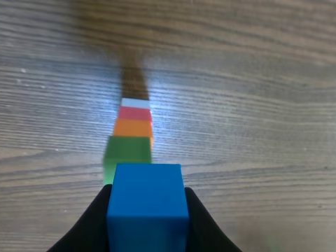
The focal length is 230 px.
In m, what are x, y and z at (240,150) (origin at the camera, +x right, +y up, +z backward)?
(0.075, -0.026, -0.249)

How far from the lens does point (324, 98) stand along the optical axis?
23.6 centimetres

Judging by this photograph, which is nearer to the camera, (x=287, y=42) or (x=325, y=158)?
(x=287, y=42)

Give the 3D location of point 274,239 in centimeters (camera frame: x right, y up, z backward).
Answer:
(14.3, -15.3, -31.9)

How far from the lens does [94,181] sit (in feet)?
0.789

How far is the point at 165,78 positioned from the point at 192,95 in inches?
1.18

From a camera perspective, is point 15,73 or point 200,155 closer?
point 15,73

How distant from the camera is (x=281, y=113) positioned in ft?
0.776

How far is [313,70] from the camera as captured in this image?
22.3 centimetres

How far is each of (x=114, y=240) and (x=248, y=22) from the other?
196mm

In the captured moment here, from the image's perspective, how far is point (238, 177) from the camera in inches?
10.37

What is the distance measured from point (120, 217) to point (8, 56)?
0.182 meters

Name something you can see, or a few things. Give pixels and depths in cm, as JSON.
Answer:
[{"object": "green cube", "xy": [127, 151], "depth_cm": 12.8}, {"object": "blue cube", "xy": [148, 199], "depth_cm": 7.5}]

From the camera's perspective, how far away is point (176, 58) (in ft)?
0.655

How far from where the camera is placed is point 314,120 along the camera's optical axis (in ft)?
0.807

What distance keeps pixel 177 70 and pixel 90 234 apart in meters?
0.167

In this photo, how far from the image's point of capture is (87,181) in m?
0.239

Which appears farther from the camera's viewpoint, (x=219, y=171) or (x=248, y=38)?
(x=219, y=171)
